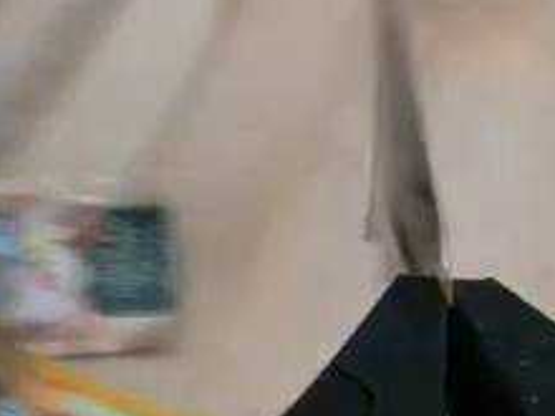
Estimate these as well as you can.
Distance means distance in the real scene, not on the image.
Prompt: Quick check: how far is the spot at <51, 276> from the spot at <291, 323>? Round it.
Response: Close to 8 centimetres.

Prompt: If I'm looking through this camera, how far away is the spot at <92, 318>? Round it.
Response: It's 27 centimetres away.

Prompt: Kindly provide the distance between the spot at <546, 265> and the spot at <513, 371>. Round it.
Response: Approximately 24 centimetres.

